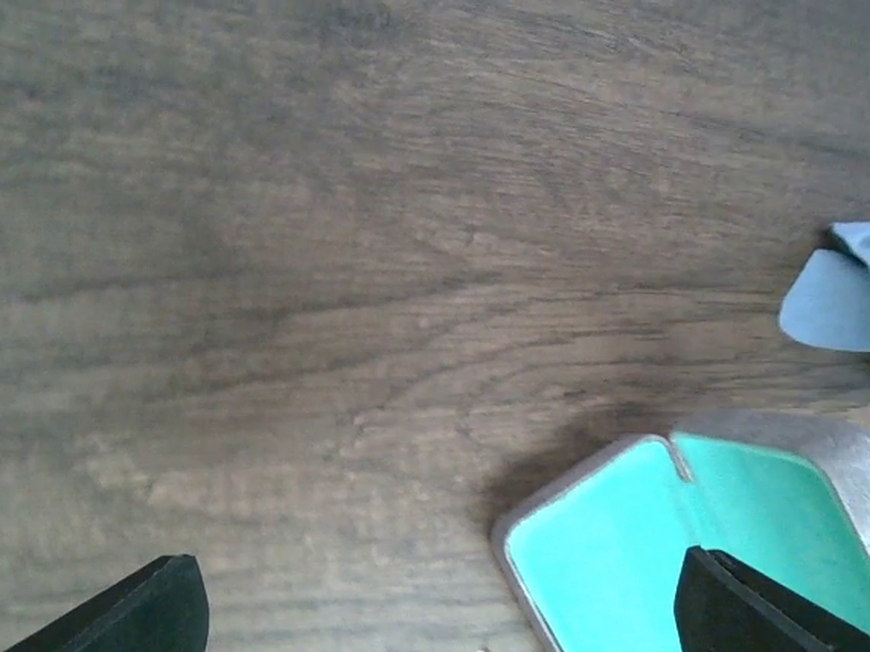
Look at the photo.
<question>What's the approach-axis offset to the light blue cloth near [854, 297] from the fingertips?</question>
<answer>Around 5.2 inches.</answer>
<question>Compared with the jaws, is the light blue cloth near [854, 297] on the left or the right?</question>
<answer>Right.</answer>
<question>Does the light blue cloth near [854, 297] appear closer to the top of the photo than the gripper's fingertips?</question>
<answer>Yes.</answer>
